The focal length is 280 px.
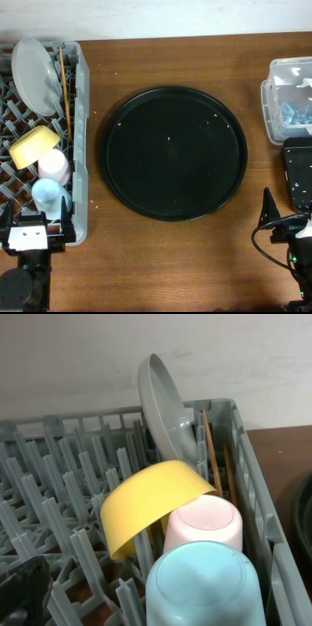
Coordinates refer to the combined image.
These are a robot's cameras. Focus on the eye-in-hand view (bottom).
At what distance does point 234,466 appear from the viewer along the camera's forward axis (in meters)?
0.430

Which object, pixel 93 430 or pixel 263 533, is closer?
pixel 263 533

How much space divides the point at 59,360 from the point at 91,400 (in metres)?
0.097

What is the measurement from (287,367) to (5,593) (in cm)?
58.4

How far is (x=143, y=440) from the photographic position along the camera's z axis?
0.530m

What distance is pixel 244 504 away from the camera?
0.332 m

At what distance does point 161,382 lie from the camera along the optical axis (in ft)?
1.366

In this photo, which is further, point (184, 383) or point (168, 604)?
point (184, 383)

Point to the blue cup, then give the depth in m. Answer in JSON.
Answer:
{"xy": [201, 587], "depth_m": 0.125}

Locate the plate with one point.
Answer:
(166, 418)

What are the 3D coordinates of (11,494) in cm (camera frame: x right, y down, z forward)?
(-23.7, 4.1, 49.6)

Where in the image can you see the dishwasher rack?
(16,488)

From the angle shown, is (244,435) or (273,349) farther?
(273,349)

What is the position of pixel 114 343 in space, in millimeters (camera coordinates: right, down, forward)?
(-78, -246, 560)

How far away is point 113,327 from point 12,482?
336 mm

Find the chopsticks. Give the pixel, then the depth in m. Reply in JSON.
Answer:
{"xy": [212, 454], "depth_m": 0.444}

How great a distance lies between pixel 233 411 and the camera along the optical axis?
0.423 metres

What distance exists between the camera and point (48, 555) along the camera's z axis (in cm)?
34.3

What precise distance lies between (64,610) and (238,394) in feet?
1.634

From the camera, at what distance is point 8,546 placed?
369 mm

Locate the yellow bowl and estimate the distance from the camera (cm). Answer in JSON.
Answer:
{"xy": [145, 499], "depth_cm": 22.6}

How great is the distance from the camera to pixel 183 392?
0.582 metres
